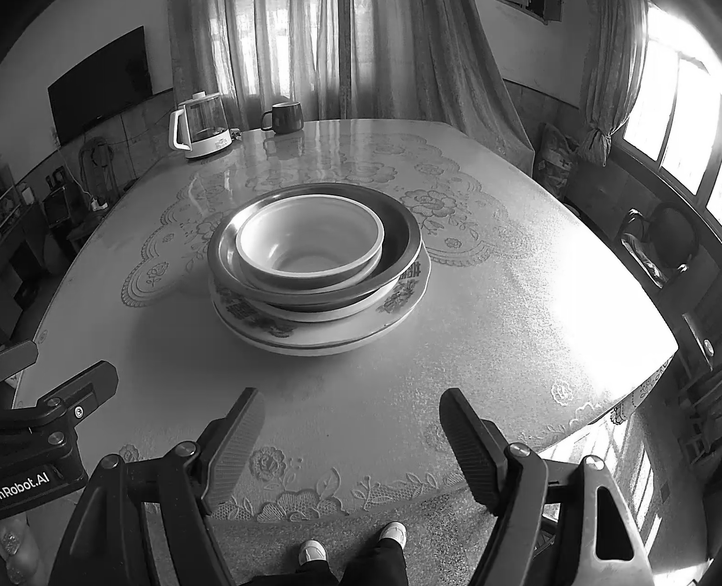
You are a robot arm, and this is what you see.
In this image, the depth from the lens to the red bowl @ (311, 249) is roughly 0.251m.
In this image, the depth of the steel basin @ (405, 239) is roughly 0.221m.
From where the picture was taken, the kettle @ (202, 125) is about 0.553m away.
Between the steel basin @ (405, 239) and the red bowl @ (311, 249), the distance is 0.084m.
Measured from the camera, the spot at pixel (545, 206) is 0.440m away.
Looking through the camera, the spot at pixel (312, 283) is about 0.180m away.
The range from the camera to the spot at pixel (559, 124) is 1.898m.
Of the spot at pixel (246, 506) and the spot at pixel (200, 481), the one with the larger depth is the spot at pixel (246, 506).
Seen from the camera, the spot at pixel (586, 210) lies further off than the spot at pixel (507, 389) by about 1.738m.
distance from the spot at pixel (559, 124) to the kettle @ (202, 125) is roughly 2.946m
